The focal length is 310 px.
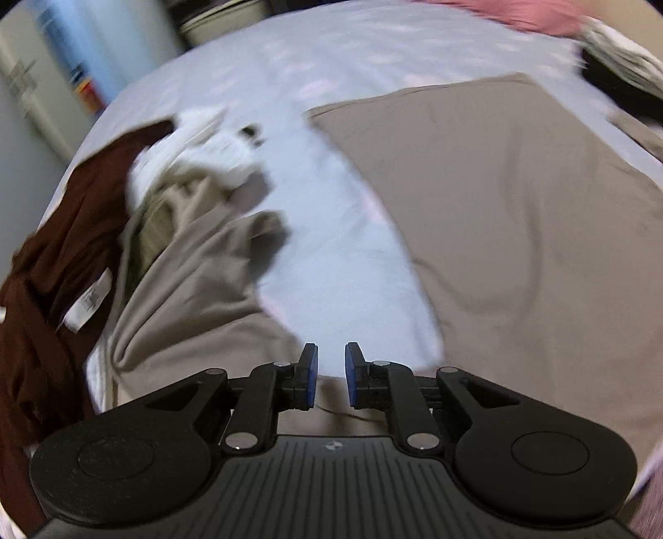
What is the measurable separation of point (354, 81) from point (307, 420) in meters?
0.49

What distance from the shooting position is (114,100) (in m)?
0.89

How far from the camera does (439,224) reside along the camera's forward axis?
0.858 feet

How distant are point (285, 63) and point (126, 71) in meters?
2.94

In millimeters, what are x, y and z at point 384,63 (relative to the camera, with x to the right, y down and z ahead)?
(94, -397, 472)

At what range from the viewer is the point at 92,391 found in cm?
15.1

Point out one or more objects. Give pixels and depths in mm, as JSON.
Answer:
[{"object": "beige garment", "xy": [518, 216], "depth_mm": 252}, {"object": "bed", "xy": [332, 75], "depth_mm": 470}]

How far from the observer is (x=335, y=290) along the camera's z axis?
0.814 ft

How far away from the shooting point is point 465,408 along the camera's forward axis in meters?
0.07

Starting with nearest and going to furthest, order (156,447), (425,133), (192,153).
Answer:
1. (156,447)
2. (192,153)
3. (425,133)

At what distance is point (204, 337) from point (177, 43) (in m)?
2.33

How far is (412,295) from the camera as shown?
23.3 cm

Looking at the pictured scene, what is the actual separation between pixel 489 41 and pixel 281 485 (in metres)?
0.87

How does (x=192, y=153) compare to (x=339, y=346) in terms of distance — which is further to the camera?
(x=192, y=153)

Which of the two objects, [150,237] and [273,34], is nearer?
[150,237]

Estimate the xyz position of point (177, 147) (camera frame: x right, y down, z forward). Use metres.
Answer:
(-0.166, -0.137, 0.278)

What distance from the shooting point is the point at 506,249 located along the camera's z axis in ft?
0.78

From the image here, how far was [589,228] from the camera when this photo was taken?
231mm
